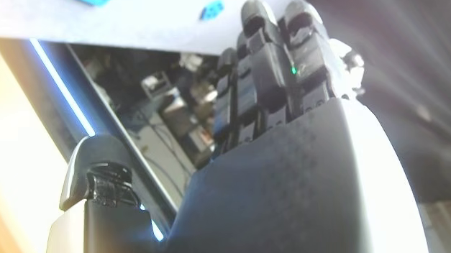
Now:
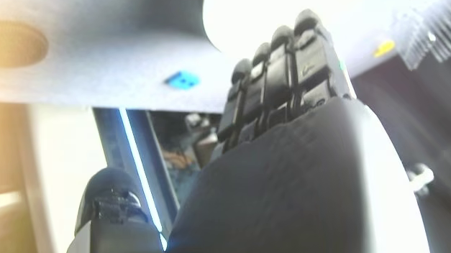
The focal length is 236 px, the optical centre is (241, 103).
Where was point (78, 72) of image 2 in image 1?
out of view
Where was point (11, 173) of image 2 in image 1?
out of view
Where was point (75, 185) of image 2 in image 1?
[14, 154]
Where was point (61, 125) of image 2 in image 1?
out of view
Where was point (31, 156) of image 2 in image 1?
out of view
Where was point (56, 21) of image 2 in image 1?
out of view
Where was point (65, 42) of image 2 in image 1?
out of view
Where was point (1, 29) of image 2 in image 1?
out of view
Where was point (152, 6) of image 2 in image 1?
out of view
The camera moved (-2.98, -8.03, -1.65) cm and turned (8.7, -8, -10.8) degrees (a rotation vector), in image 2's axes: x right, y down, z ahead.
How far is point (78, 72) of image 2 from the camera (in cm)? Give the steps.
Match in image 1: out of view, so can't triangulate
Depth by eye ≈ 22.5 cm
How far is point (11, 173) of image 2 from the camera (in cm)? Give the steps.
Match in image 1: out of view, so can't triangulate
Depth by eye ≈ 50.6 cm
